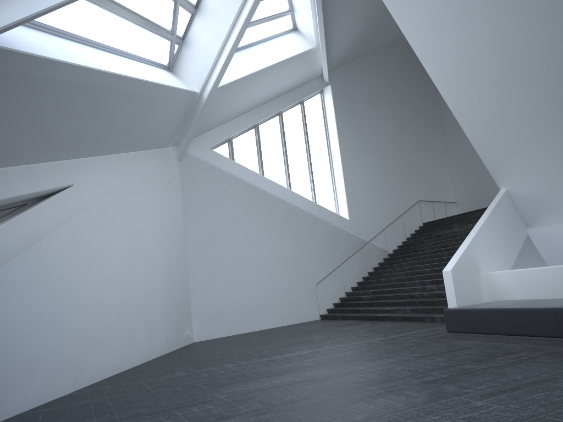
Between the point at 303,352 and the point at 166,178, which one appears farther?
the point at 166,178

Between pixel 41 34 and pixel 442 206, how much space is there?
20.9 metres

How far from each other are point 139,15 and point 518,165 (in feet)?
38.0

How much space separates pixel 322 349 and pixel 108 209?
17.2ft

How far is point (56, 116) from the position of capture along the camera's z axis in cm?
795

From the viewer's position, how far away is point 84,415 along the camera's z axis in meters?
6.15

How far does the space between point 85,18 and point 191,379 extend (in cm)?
665

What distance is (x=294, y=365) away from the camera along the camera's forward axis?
26.8ft

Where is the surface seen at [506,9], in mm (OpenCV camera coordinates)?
(4788, -4307, 10394)

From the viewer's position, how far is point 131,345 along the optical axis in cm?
1040

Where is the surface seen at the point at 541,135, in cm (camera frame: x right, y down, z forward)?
(700, -202, 1314)

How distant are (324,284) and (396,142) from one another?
862 cm

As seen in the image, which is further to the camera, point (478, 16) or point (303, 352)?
point (478, 16)

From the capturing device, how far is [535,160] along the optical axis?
14196 millimetres

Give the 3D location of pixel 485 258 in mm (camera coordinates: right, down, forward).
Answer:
(5756, 1344, 13778)

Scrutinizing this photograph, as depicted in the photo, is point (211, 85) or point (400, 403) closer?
point (400, 403)

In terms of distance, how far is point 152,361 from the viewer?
11.0 m

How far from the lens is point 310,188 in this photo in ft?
64.4

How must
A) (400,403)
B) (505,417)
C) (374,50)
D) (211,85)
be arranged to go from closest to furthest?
(505,417) < (400,403) < (211,85) < (374,50)

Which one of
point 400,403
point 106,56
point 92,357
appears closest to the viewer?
point 400,403

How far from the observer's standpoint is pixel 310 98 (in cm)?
2064

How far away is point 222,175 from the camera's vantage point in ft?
53.3

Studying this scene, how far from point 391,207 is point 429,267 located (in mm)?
5609
